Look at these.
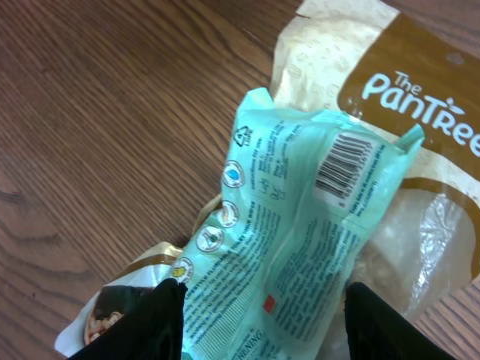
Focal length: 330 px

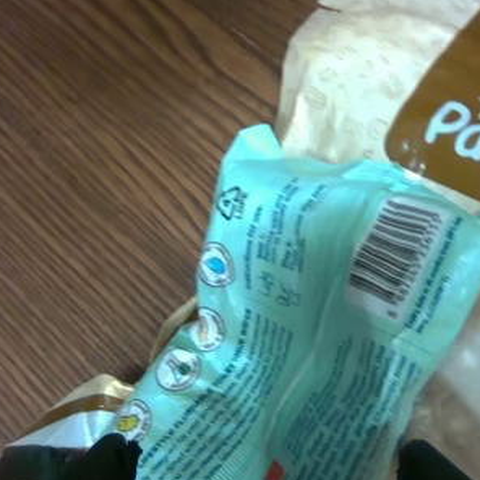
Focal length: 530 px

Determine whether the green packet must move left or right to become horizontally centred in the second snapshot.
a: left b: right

a

